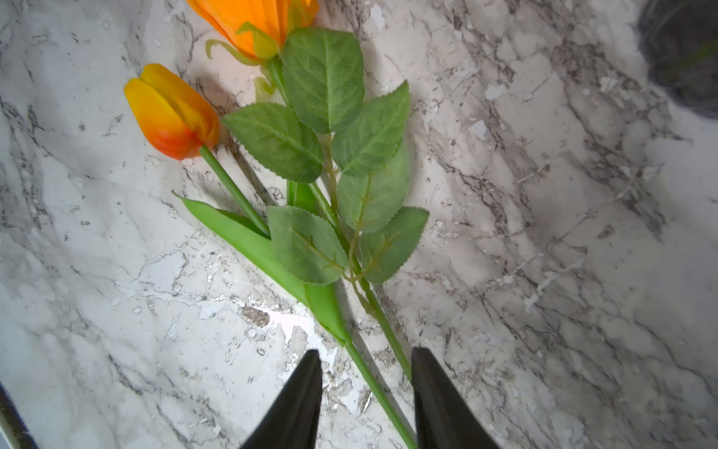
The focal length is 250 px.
Tell me which of the orange tulip at pixel (170, 112) and the marble table at pixel (544, 233) sits nearer to the lens. Use a full sentence.
=> Measured from the camera, the closer of the orange tulip at pixel (170, 112) and the marble table at pixel (544, 233) is the orange tulip.
Tell me which of the spot at pixel (298, 130) and the spot at pixel (284, 373) sits nearer to the lens. Use a full sentence.
=> Measured from the camera, the closer of the spot at pixel (298, 130) and the spot at pixel (284, 373) is the spot at pixel (298, 130).
Tell me which of the spot at pixel (336, 91) and the spot at pixel (333, 289) sits nearer to the lens. Use a full sentence.
=> Measured from the camera, the closer of the spot at pixel (336, 91) and the spot at pixel (333, 289) is the spot at pixel (336, 91).
Tell me the distance from the viewpoint to the spot at pixel (391, 357). A rough figure will do. Use a full sentence.
=> The distance from the camera to the spot at pixel (391, 357) is 15 cm.
please estimate depth for the spot at pixel (382, 375)
A rough figure will do. Use a full sentence.
=> The camera sees the spot at pixel (382, 375) at a depth of 15 cm.
What depth would a depth sensor at the camera report for the spot at pixel (400, 76)? A rough figure will do. Tell me briefly.
=> The depth of the spot at pixel (400, 76) is 15 cm.
